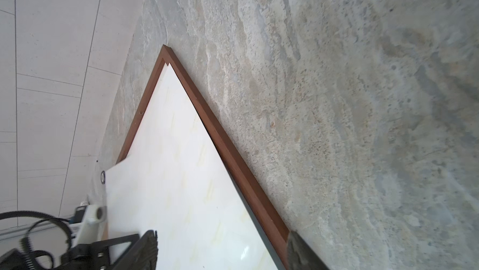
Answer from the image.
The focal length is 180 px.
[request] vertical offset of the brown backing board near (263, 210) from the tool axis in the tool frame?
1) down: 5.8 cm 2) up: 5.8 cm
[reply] 1
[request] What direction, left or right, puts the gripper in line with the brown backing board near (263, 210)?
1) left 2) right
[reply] 2
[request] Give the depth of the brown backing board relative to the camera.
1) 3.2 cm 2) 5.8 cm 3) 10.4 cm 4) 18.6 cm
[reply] 4
